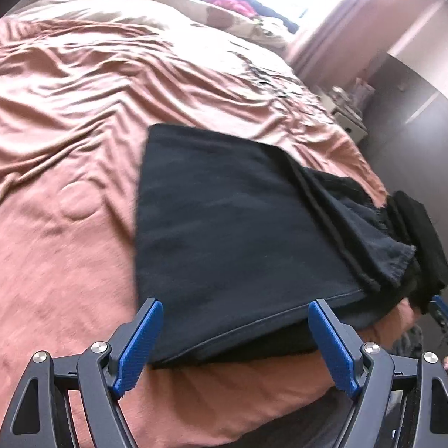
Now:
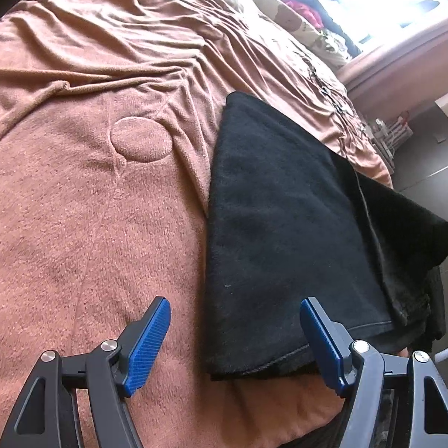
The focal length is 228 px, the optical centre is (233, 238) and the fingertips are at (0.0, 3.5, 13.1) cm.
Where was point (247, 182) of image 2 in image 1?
[165, 207]
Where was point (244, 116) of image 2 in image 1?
[158, 147]
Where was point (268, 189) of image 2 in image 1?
[187, 207]
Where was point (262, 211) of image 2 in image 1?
[180, 229]
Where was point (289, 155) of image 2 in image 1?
[211, 166]
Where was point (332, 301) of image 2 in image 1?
[268, 288]
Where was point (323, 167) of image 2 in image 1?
[254, 162]
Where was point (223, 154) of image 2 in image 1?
[142, 190]
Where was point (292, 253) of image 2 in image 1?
[216, 257]
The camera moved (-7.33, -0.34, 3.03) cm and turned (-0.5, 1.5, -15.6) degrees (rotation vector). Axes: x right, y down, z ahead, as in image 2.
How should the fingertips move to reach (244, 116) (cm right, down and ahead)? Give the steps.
Same point in image 1: (158, 147)
Lens distortion: too large to triangulate
Depth ~ 21.8 cm
Right of the camera ~ 1.2 cm
Down from the camera ~ -13.0 cm
Offset = (right, down, depth) - fingertips = (1.2, -13.0, 21.8) - (0.0, 3.5, 13.1) = (1.2, -16.5, 8.7) cm
Would closing now pinch that exact spot? no
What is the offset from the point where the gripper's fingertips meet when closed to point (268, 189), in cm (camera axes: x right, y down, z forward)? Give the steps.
Same point in image 1: (187, 207)
Lens distortion: small
Corrected for the turn = (187, 207) rotated by (0.5, -1.5, 15.6) degrees = (191, 193)
Parallax in x = 191 - 268 = -77 px
Pixels from centre = 191 - 233 = -42 px
Depth = (focal length * move right - pixels from centre * move ahead) / parallax = (228 * (-7.33) - (-42) * 3.03) / (-77) = (-1671.24 - (-127.26)) / (-77) = -1543.98 / (-77) = 20.1 cm
Right of the camera ~ 3.2 cm
Down from the camera ~ -4.4 cm
Offset = (right, down, depth) - fingertips = (3.2, -4.4, 20.1) - (0.0, 3.5, 13.1) = (3.2, -7.9, 7.0) cm
Would closing now pinch that exact spot? no
